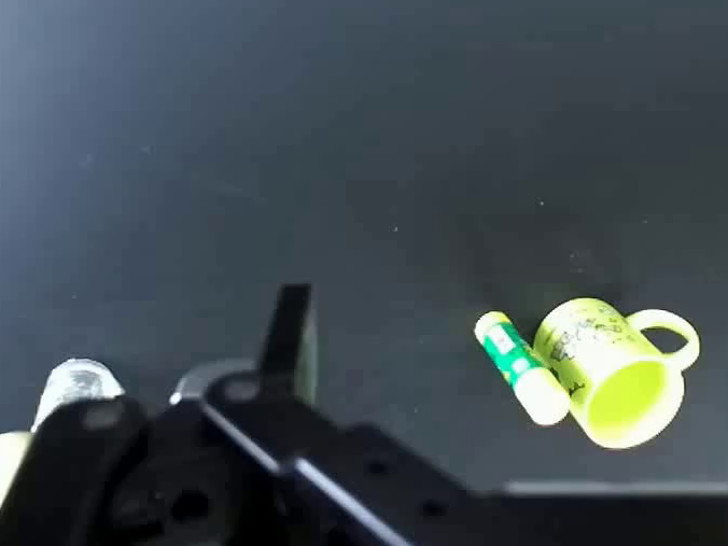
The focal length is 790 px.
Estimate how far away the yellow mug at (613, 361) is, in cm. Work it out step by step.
True size ≈ 10.6 cm
Edges: (599, 445), (621, 315)
Size in pixels = sqrt((621 - 599)^2 + (445 - 315)^2) = 132 px
Depth = focal length * true size / size in pixels = 790 * 10.6 / 132 = 63.4 cm
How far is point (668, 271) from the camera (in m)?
0.693
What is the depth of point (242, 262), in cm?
58.0
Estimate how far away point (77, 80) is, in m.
0.498
